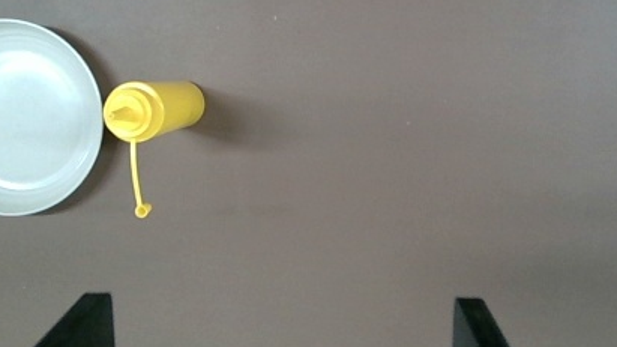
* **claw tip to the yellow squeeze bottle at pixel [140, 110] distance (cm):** 31.3
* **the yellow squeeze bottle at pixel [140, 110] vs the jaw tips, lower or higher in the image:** higher
